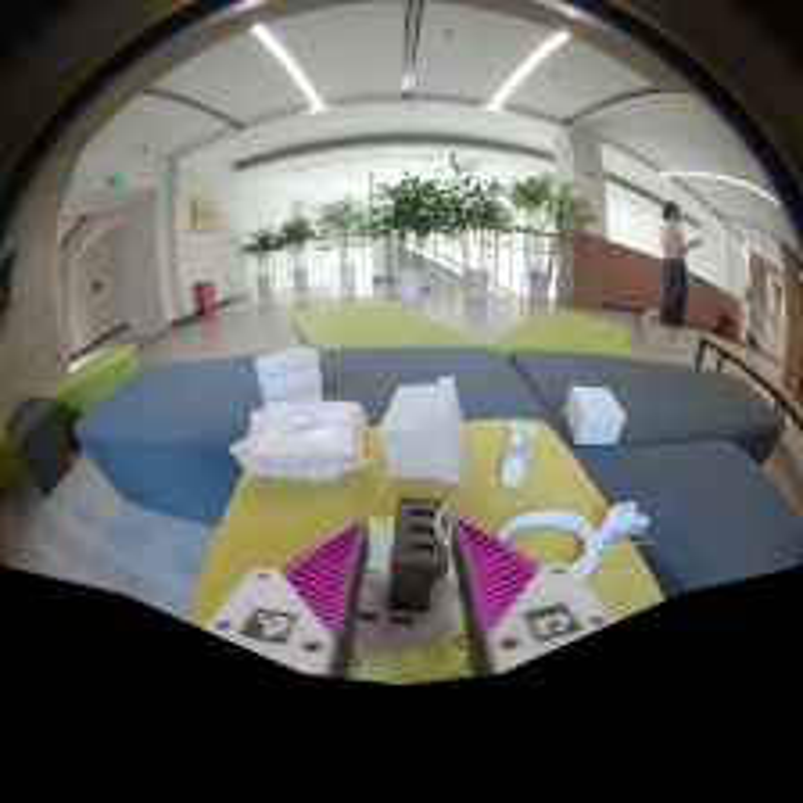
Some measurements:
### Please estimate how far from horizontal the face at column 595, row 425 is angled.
85 degrees

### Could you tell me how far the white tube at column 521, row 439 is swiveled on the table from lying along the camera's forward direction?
30 degrees

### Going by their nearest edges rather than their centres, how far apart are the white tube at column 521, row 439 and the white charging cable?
4.7 cm

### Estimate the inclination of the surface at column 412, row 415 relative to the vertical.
81 degrees

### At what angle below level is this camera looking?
30 degrees

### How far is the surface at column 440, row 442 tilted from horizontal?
87 degrees

